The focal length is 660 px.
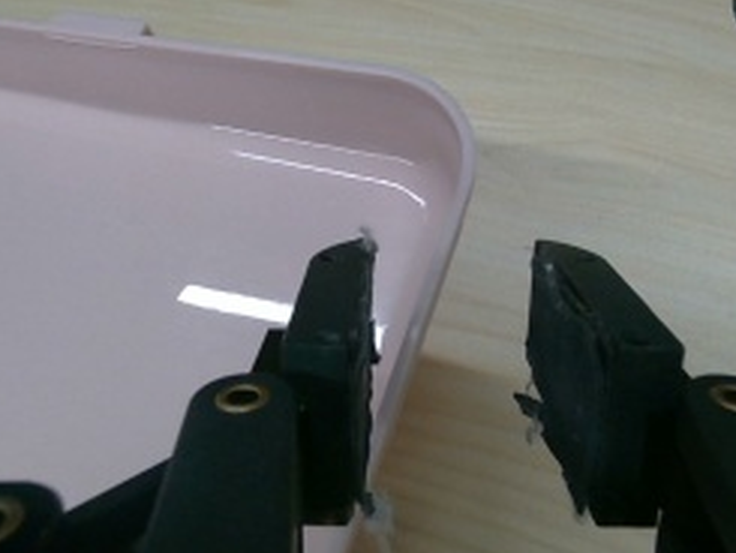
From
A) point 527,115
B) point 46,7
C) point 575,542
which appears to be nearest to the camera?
point 575,542

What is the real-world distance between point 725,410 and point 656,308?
148 mm

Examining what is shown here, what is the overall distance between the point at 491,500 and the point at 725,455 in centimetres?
14.9

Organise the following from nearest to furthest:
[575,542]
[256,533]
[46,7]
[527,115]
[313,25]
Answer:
1. [256,533]
2. [575,542]
3. [527,115]
4. [313,25]
5. [46,7]

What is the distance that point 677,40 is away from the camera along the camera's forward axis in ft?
0.77

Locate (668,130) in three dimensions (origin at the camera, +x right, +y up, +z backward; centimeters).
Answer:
(10.6, 5.2, -22.4)

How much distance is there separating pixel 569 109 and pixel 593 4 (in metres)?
0.05

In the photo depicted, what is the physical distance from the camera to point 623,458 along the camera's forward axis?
3.05 inches

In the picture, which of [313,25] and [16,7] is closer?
[313,25]

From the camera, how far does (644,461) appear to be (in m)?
0.08

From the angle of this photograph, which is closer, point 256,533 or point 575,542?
point 256,533

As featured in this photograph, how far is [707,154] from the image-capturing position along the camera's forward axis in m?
0.22

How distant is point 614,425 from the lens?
0.08 meters

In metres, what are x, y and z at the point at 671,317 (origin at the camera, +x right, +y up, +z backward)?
(0.097, -0.013, -0.205)

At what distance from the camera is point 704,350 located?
19.9 cm

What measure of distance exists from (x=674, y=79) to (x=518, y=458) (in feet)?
0.48

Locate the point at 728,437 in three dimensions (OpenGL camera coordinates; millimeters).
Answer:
(37, -16, -66)

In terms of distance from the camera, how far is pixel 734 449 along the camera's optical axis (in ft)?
0.21

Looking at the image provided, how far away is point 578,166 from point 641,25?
64mm

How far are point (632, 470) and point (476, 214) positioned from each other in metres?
0.16

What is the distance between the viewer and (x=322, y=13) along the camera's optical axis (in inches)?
11.14

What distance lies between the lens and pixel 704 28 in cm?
23.2

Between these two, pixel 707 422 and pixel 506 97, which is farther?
pixel 506 97
